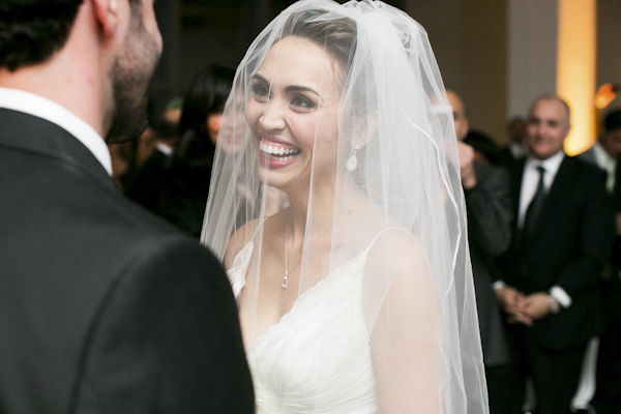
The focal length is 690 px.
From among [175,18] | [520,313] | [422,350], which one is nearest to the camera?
[422,350]

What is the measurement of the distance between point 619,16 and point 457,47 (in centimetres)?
206

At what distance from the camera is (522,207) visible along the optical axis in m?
3.62

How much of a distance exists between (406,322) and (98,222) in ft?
3.12

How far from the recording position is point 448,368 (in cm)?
156

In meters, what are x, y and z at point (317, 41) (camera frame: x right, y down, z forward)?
(0.02, -0.40, 1.67)

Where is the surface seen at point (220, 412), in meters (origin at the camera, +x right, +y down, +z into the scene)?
(-0.09, 0.21, 0.70)

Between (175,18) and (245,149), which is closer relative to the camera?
(245,149)

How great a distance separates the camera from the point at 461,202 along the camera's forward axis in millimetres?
1738

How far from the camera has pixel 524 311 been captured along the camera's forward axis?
3.44m

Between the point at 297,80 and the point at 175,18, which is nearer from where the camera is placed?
the point at 297,80

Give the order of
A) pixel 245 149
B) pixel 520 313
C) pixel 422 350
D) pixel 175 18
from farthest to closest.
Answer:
pixel 175 18
pixel 520 313
pixel 245 149
pixel 422 350

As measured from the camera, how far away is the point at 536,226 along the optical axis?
3490 millimetres

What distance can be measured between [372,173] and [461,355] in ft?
1.59

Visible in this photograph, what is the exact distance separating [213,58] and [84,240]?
783 centimetres

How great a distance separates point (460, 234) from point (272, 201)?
0.60 metres

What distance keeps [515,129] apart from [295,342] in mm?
5241

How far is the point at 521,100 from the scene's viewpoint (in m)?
6.59

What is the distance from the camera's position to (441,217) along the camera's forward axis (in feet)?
5.50

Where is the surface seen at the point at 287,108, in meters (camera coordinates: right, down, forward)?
(-0.06, -0.24, 1.67)

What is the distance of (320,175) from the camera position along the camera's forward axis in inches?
67.8

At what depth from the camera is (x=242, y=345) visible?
2.43ft

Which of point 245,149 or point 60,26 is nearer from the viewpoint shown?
point 60,26
